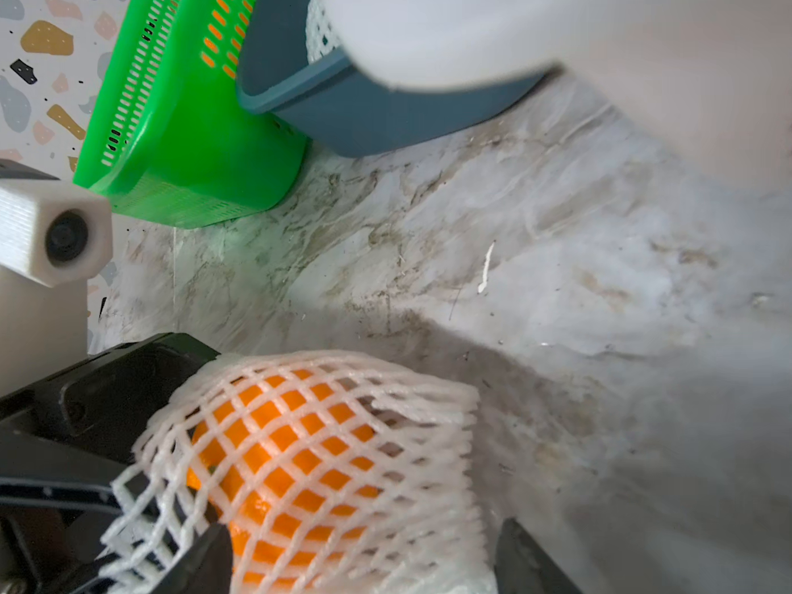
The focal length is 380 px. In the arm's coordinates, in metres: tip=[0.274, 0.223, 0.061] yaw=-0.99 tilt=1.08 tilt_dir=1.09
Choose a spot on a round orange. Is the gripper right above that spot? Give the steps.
Round orange: at (298, 459)
Where the gripper would land: (413, 539)
Offset right in the picture ≈ -0.016 m
Offset up in the picture ≈ 0.019 m
Picture right, in the arm's axes = (cos(yaw), sin(yaw)) = (cos(-0.99), sin(-0.99)) = (0.549, -0.836)
Picture up, in the arm's axes = (-sin(yaw), cos(yaw)) = (0.836, 0.549)
Move = offset right * picture right + offset up * picture up = -0.016 * (0.549, -0.836) + 0.019 * (0.836, 0.549) = (0.007, 0.024) m
Target = tip + move = (0.274, 0.223) + (0.007, 0.024) = (0.281, 0.247) m
Distance to move = sqrt(0.007^2 + 0.024^2) = 0.025 m
Lined up (within 0.02 m)? 0.025 >= 0.02, so no
